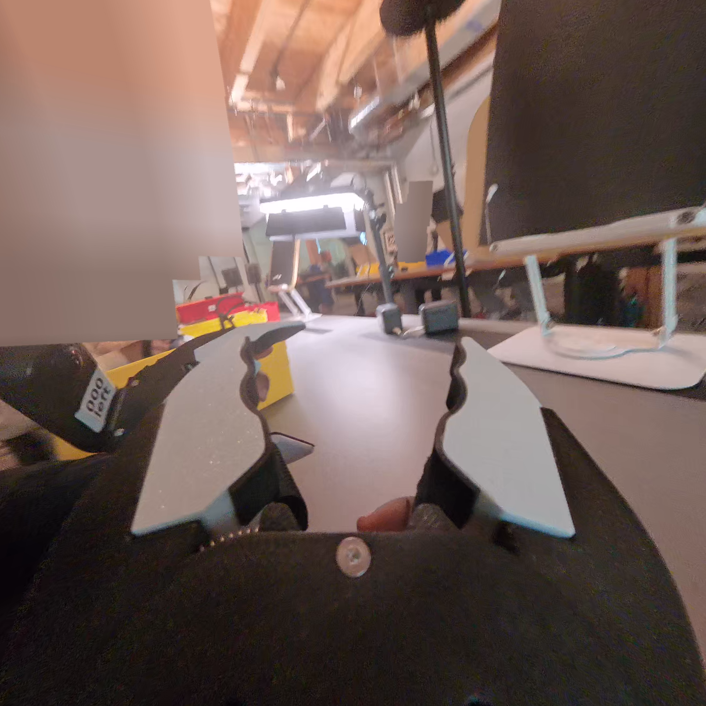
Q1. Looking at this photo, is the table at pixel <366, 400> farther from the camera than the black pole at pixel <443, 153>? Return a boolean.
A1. false

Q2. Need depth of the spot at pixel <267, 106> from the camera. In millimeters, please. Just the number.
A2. 4548

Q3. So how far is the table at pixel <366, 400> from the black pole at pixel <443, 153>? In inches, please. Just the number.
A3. 59.8

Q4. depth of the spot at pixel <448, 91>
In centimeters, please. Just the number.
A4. 436.8

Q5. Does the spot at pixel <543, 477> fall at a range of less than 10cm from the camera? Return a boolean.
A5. true

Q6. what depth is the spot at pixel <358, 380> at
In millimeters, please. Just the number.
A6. 490

